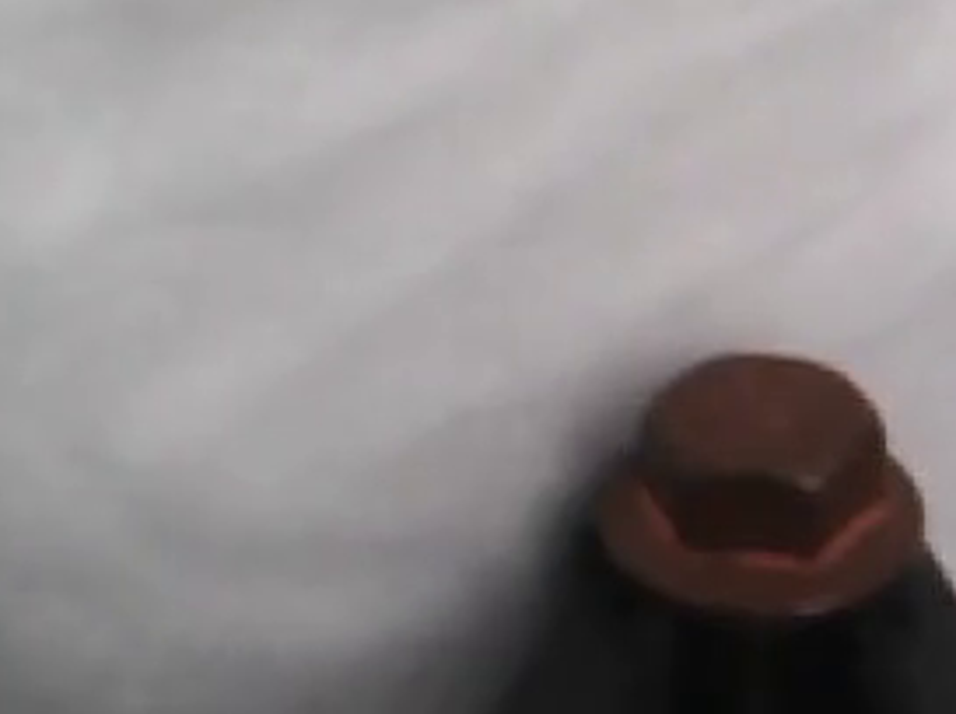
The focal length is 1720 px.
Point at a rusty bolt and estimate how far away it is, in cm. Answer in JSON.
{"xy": [761, 502], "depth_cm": 9.9}
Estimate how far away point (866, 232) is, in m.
0.116
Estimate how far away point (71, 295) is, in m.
0.090
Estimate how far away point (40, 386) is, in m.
0.090
